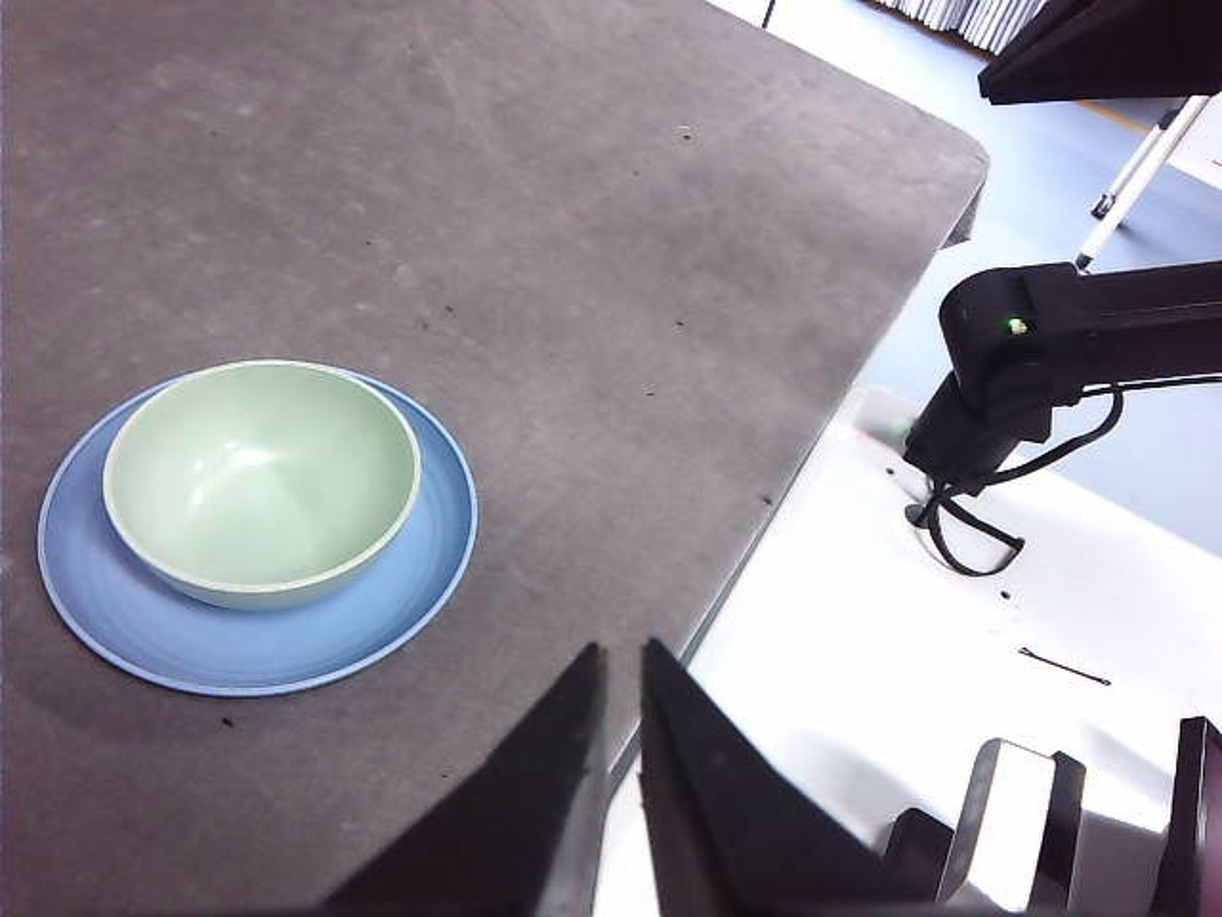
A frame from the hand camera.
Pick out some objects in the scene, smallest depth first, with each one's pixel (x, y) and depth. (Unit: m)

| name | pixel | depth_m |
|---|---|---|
| blue plate | [100, 589] | 0.401 |
| light green bowl | [251, 484] | 0.462 |

